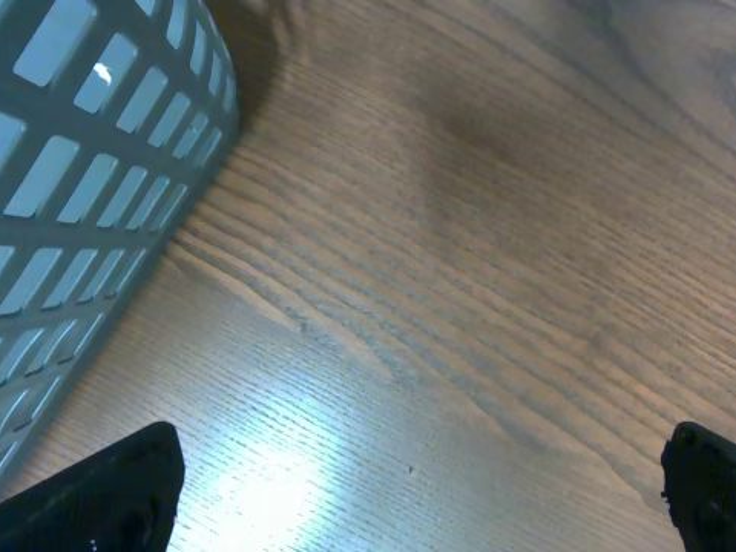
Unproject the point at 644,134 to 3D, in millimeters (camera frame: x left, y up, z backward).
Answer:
(-164, 84, -279)

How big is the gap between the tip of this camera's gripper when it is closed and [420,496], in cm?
21.4

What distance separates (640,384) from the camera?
10.83 inches

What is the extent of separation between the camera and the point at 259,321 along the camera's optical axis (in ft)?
0.974

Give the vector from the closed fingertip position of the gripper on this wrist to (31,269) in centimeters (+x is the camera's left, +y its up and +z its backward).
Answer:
(11.8, 3.6, -7.9)

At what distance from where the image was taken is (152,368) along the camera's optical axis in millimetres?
302

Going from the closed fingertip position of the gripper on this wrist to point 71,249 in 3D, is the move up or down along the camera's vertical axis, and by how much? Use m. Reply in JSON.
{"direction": "up", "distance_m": 0.044}

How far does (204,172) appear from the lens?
27.4 centimetres

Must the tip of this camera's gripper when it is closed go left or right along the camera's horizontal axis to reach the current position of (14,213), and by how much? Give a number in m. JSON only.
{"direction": "left", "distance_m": 0.108}

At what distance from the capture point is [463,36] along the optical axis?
0.952 ft

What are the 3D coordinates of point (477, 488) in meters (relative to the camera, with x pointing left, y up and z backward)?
(-0.064, -0.123, -0.283)

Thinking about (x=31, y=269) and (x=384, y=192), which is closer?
(x=31, y=269)

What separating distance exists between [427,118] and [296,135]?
0.253 feet

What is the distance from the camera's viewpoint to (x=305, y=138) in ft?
0.976

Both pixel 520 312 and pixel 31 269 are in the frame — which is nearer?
pixel 31 269

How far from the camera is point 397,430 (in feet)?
0.944

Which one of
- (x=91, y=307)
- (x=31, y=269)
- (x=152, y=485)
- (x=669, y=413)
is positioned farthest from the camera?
(x=669, y=413)

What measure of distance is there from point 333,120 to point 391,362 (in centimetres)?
14.6

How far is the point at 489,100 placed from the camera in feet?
0.944

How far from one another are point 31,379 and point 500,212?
0.800 ft

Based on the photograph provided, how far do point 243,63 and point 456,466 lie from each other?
26.7 centimetres

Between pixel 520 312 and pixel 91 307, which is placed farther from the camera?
pixel 520 312

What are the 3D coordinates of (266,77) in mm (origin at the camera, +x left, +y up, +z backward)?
(59, 117, -301)

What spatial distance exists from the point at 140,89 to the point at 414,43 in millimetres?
176

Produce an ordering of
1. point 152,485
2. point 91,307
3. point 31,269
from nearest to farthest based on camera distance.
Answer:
point 152,485 → point 31,269 → point 91,307

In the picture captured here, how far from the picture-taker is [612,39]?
11.10 inches

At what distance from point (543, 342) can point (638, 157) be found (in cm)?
12.4
